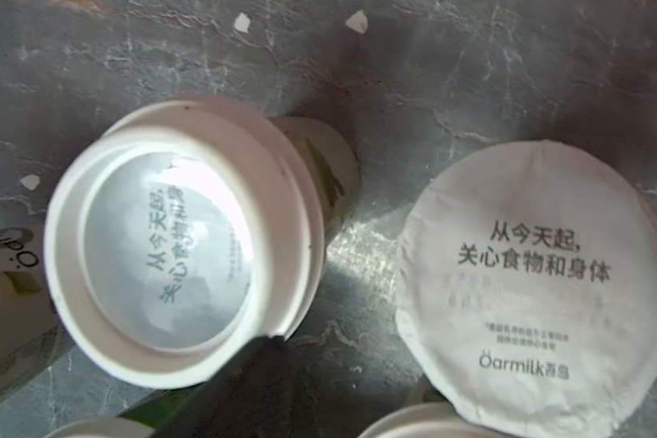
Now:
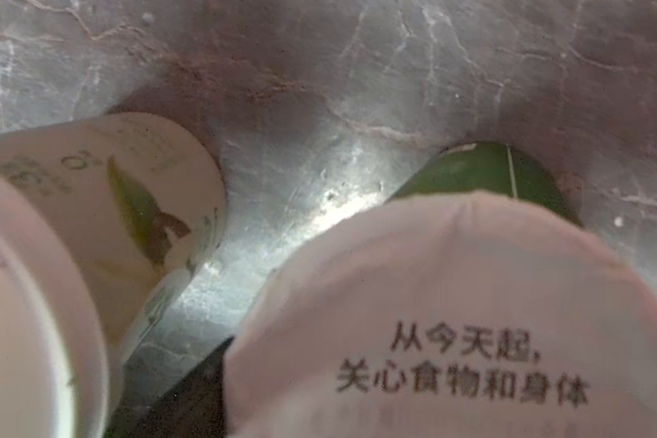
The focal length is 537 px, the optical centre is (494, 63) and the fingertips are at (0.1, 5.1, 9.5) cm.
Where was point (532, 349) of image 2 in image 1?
[575, 242]
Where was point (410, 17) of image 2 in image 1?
[494, 56]
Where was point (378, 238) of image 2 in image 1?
[486, 166]
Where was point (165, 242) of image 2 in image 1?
[335, 195]
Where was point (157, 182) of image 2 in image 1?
[330, 157]
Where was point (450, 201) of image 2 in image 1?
[529, 145]
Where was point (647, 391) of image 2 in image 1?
[648, 278]
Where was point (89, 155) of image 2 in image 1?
[295, 133]
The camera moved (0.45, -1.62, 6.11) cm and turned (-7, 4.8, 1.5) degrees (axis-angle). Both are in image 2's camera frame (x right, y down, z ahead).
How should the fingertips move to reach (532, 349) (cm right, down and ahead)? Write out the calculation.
In image 1: (575, 242)
Lens distortion: small
Without the rotation = (575, 242) rotated by (7, -4.8, -1.5) degrees = (531, 169)
Disparity in y = 169 - 349 = -180 px
Pixels from centre = 169 - 63 = 106 px
Depth = (focal length * move down - pixels from centre * move ahead) / disparity = (537 * (-1.62) - 106 * 6.11) / (-180) = (-869.94 - 647.66) / (-180) = -1517.6 / (-180) = 8.4 cm
Right of the camera ≈ 0.6 cm
Down from the camera ≈ 4.2 cm
From the fingertips = (right, down, depth) - fingertips = (0.6, 4.2, 8.4) - (0.1, 5.1, 9.5) = (0.5, -0.9, -1.1) cm
If I closed now, would that point be between the fingertips? maybe
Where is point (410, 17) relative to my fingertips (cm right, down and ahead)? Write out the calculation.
In image 1: (494, 56)
Lens distortion: small
Without the rotation = (494, 56) rotated by (7, -4.8, -1.5) degrees = (448, -10)
Disparity in x = 448 - 410 = 38 px
Pixels from centre = 448 - 494 = -46 px
Depth = (focal length * move right - pixels from centre * move ahead) / disparity = (537 * 0.45 - (-46) * 6.11) / 38 = (241.65 - (-281.06)) / 38 = 522.71 / 38 = 13.8 cm
Right of the camera = (x - centre x) * depth / focal length = (410 - 494) * 13.8 / 537 = -2.2 cm
Down from the camera = (y - centre y) * depth / focal length = (17 - 63) * 13.8 / 537 = -1.2 cm
From the fingertips = (right, down, depth) - fingertips = (-2.2, -1.2, 13.8) - (0.1, 5.1, 9.5) = (-2.3, -6.3, 4.3) cm
If I closed now, would that point be between the fingertips? no
